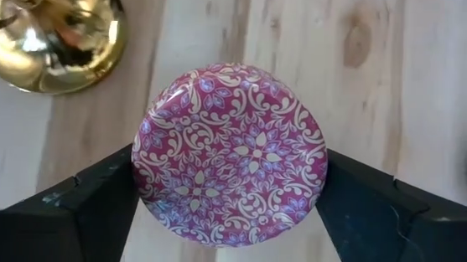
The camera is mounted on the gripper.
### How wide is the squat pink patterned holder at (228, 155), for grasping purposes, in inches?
Best guess: 2.3 in.

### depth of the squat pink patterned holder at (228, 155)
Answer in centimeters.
Close to 8.3 cm.

